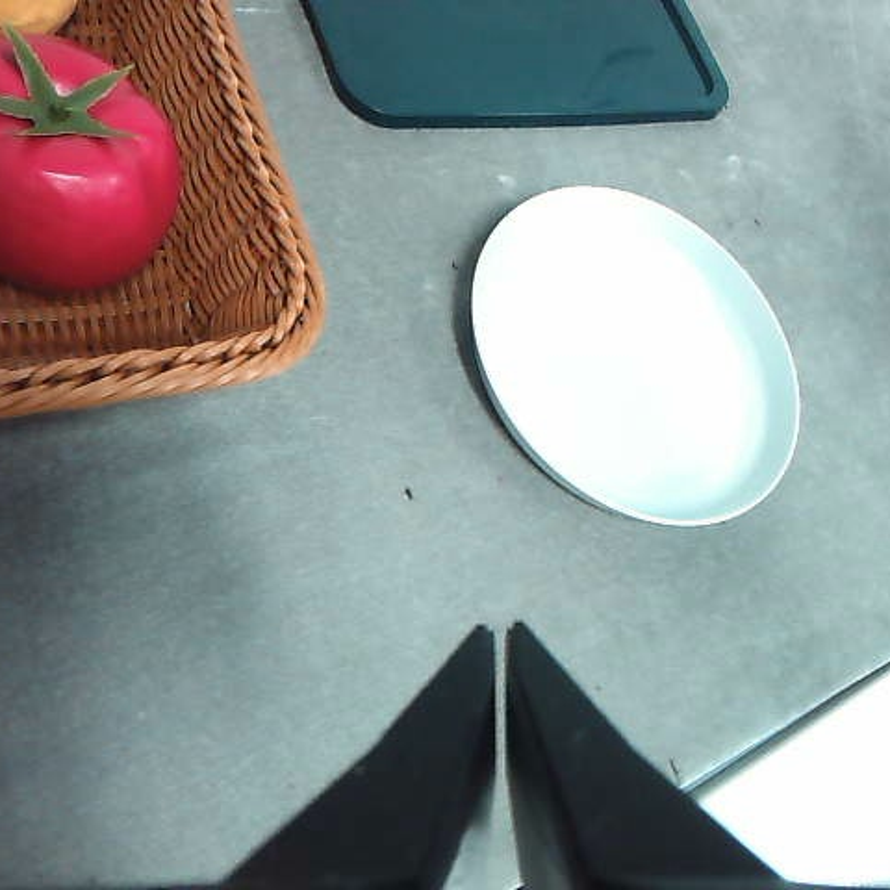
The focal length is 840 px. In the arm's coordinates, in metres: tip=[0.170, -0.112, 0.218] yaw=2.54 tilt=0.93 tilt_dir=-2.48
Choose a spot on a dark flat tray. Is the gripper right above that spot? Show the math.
Dark flat tray: at (516, 60)
Spot straight below the gripper: (285, 805)
Error right in the image: about 0.079 m
Error up in the image: about 0.392 m
Image right, in the arm's axes = (cos(yaw), sin(yaw)) = (cos(2.54), sin(2.54)) = (-0.824, 0.566)
Image up, in the arm's axes = (-sin(yaw), cos(yaw)) = (-0.566, -0.824)
Move = error right * image right + error up * image up = 0.079 * (-0.824, 0.566) + 0.392 * (-0.566, -0.824) = (-0.287, -0.278) m
Target = tip + move = (0.170, -0.112) + (-0.287, -0.278) = (-0.117, -0.390) m
Length of the move = sqrt((-0.287)^2 + (-0.278)^2) = 0.400 m
Lined up (within 0.02 m)? 0.400 >= 0.02, so no
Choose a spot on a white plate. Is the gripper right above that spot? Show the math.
White plate: at (636, 351)
Spot straight below the gripper: (285, 805)
Error right in the image: about 0.151 m
Error up in the image: about 0.219 m
Image right, in the arm's axes = (cos(yaw), sin(yaw)) = (cos(2.54), sin(2.54)) = (-0.824, 0.566)
Image up, in the arm's axes = (-sin(yaw), cos(yaw)) = (-0.566, -0.824)
Move = error right * image right + error up * image up = 0.151 * (-0.824, 0.566) + 0.219 * (-0.566, -0.824) = (-0.248, -0.095) m
Target = tip + move = (0.170, -0.112) + (-0.248, -0.095) = (-0.078, -0.207) m
Length of the move = sqrt((-0.248)^2 + (-0.095)^2) = 0.266 m
Lined up (within 0.02 m)? 0.266 >= 0.02, so no
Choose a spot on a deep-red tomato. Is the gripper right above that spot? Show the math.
Deep-red tomato: at (50, 160)
Spot straight below the gripper: (285, 805)
Error right in the image: about -0.105 m
Error up in the image: about 0.167 m
Image right, in the arm's axes = (cos(yaw), sin(yaw)) = (cos(2.54), sin(2.54)) = (-0.824, 0.566)
Image up, in the arm's axes = (-sin(yaw), cos(yaw)) = (-0.566, -0.824)
Move = error right * image right + error up * image up = -0.105 * (-0.824, 0.566) + 0.167 * (-0.566, -0.824) = (-0.008, -0.197) m
Target = tip + move = (0.170, -0.112) + (-0.008, -0.197) = (0.162, -0.309) m
Length of the move = sqrt((-0.008)^2 + (-0.197)^2) = 0.197 m
Lined up (within 0.02 m)? 0.197 >= 0.02, so no
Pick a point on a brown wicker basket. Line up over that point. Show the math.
Brown wicker basket: at (249, 277)
Spot straight below the gripper: (285, 805)
Error right in the image: about -0.042 m
Error up in the image: about 0.171 m
Image right, in the arm's axes = (cos(yaw), sin(yaw)) = (cos(2.54), sin(2.54)) = (-0.824, 0.566)
Image up, in the arm's axes = (-sin(yaw), cos(yaw)) = (-0.566, -0.824)
Move = error right * image right + error up * image up = -0.042 * (-0.824, 0.566) + 0.171 * (-0.566, -0.824) = (-0.062, -0.165) m
Target = tip + move = (0.170, -0.112) + (-0.062, -0.165) = (0.108, -0.277) m
Length of the move = sqrt((-0.062)^2 + (-0.165)^2) = 0.176 m
Lined up before moving (within 0.02 m)? 0.176 >= 0.02, so no
